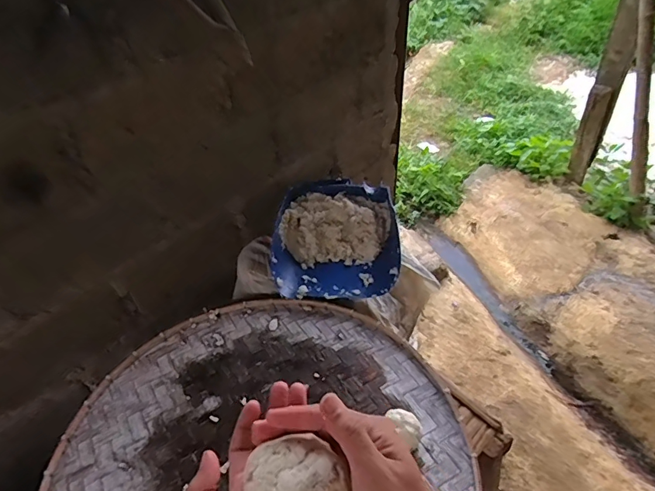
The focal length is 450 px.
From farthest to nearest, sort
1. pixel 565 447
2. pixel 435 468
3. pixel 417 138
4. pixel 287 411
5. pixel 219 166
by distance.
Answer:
1. pixel 417 138
2. pixel 565 447
3. pixel 219 166
4. pixel 435 468
5. pixel 287 411

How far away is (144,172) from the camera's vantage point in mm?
877

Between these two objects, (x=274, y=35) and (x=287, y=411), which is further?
(x=274, y=35)

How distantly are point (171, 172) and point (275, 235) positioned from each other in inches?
11.29

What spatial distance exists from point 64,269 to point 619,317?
1.739 m

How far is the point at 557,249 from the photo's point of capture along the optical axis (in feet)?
6.161

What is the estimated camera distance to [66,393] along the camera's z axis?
991mm

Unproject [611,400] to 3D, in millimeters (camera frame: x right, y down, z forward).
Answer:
(944, 516, 1482)

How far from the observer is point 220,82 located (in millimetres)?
889

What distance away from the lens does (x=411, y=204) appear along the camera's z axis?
2169mm

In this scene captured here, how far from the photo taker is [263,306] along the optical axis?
1028 mm

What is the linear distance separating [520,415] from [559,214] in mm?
984

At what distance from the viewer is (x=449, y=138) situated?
262.6 centimetres

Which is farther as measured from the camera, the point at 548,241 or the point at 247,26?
the point at 548,241

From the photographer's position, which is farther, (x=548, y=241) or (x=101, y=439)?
(x=548, y=241)

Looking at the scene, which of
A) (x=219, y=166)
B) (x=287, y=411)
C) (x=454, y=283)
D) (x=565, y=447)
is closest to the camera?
(x=287, y=411)

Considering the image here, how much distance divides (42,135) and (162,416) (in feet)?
1.743

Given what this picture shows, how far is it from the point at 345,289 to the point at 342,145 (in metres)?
0.450

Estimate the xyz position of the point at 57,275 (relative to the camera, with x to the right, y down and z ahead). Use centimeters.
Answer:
(-50.3, 5.5, 85.1)

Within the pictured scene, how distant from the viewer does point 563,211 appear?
2.001 metres

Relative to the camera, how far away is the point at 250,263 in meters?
1.100

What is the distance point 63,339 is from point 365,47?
94.9 centimetres

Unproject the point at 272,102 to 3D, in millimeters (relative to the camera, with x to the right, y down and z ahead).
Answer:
(-123, -320, 1009)
